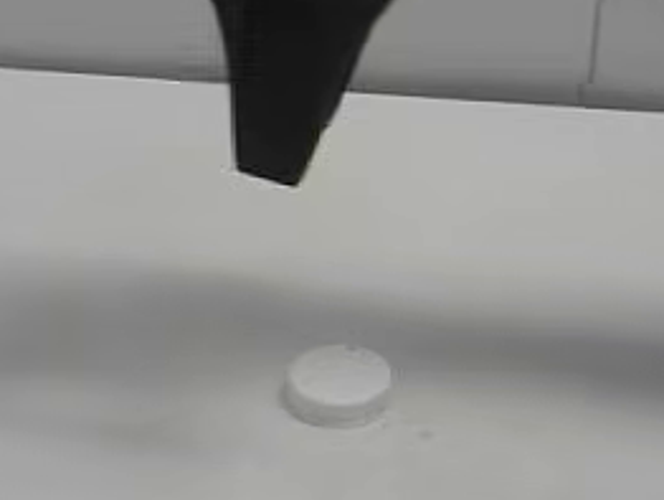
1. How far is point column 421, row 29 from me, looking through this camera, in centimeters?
71.1 centimeters
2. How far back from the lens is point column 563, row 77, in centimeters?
70.4 centimeters
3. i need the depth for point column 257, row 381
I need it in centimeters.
48.9 centimeters
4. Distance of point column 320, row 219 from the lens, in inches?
23.5 inches
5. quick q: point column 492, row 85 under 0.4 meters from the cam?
no
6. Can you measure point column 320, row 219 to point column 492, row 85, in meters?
0.172 meters
